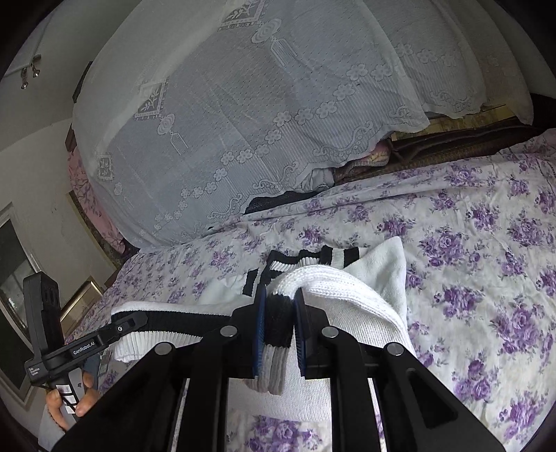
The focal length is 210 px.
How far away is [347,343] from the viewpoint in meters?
0.071

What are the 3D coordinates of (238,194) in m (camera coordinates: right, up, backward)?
(-0.135, 0.136, -0.680)

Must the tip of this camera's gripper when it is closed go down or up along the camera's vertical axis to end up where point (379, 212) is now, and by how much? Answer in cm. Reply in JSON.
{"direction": "up", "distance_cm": 7.7}

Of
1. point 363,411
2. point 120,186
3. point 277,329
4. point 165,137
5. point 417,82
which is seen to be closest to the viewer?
point 363,411

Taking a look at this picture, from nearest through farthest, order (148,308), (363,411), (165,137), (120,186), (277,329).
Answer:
(363,411)
(277,329)
(148,308)
(165,137)
(120,186)

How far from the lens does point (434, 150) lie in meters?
0.383

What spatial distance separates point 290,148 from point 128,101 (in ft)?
2.241

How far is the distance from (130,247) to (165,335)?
1.449 metres

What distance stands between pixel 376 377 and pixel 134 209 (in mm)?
1070

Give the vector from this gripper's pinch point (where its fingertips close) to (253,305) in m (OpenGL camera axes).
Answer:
(-0.014, 0.003, 0.030)

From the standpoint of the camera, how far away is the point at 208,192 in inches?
27.55

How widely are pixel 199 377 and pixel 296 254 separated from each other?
1.163ft

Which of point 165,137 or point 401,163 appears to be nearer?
point 401,163

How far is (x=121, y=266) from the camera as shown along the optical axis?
141.5cm

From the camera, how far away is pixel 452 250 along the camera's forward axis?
221mm

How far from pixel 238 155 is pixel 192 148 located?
17.0cm

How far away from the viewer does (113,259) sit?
55.93 inches

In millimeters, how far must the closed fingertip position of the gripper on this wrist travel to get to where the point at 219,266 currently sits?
402

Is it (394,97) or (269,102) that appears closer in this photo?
(394,97)

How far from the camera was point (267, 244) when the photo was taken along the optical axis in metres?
0.462

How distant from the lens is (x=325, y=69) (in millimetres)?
372

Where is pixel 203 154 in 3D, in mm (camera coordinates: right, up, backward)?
(-247, 266, -626)

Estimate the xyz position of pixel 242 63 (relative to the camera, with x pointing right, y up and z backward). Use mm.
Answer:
(-101, 466, -432)

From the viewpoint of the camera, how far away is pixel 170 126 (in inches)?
23.18

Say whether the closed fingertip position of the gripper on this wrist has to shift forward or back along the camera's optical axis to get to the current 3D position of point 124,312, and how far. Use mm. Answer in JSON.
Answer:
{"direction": "forward", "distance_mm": 48}

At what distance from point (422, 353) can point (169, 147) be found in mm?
830

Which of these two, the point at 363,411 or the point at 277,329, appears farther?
the point at 277,329
